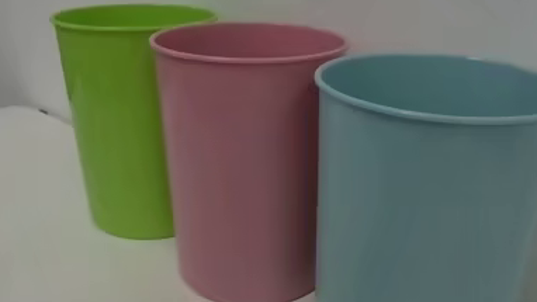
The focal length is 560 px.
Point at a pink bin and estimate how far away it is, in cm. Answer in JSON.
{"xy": [241, 124], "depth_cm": 41.5}
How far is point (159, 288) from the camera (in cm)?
51.9
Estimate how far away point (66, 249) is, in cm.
57.6
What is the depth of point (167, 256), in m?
0.570
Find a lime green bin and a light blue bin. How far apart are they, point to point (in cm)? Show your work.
Lime green bin: at (110, 73), depth ≈ 50.8 cm
Light blue bin: at (430, 201), depth ≈ 31.3 cm
Gap across the image ≈ 27.7 cm
Depth gap = 50.8 − 31.3 = 19.5 cm
Straight-line distance = √(gap across the image² + depth gap²) = √(27.7² + 19.5²) = 33.9 cm
